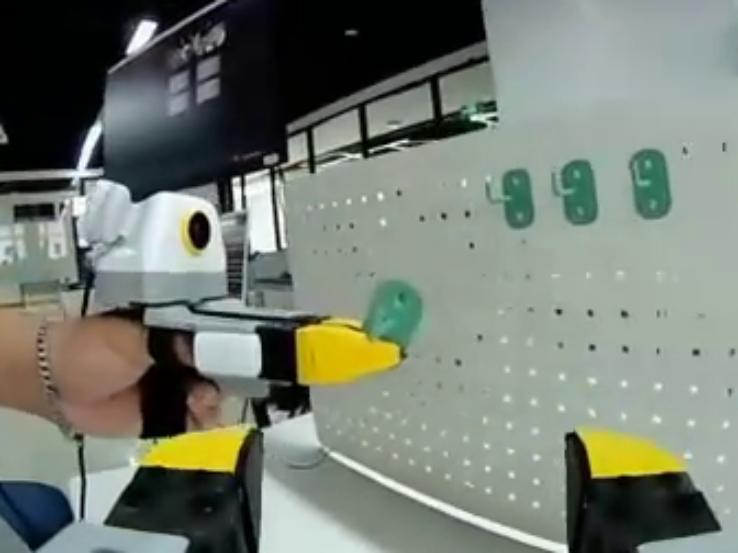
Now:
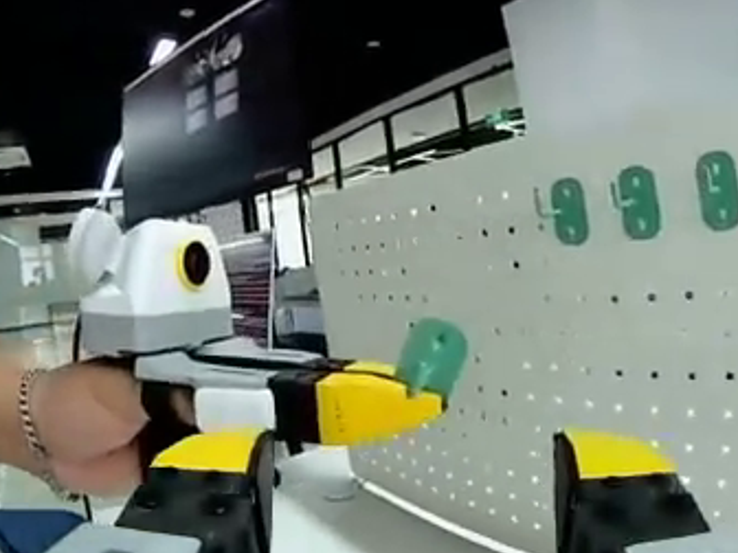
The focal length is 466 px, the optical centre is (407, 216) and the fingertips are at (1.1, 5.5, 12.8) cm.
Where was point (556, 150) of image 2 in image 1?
[527, 139]
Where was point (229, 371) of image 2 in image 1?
[223, 321]
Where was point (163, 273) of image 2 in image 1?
[171, 237]
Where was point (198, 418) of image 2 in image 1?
[196, 359]
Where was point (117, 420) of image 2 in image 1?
[125, 363]
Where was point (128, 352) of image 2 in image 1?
[138, 303]
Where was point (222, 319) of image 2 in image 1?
[218, 281]
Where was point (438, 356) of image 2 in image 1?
[399, 313]
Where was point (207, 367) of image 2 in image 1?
[205, 318]
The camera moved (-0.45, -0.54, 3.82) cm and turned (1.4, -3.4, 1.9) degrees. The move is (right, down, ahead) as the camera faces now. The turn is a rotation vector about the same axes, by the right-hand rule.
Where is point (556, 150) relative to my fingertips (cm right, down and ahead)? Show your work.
In image 1: (527, 139)
Lens distortion: too large to triangulate
Depth by eye: about 30.3 cm
Right of the camera: about 10.2 cm
Down from the camera: about -4.5 cm
Offset = (right, down, depth) - fingertips = (10.2, -4.5, 30.3) - (1.1, 5.5, 12.8) = (9.1, -10.0, 17.5) cm
Between the fingers? no
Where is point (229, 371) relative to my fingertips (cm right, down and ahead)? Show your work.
In image 1: (223, 321)
Lens distortion: too large to triangulate
Depth by eye: about 17.7 cm
Right of the camera: about -7.4 cm
Down from the camera: about 6.5 cm
Offset = (right, down, depth) - fingertips = (-7.4, 6.5, 17.7) - (1.1, 5.5, 12.8) = (-8.5, 1.0, 4.9) cm
Between the fingers? no
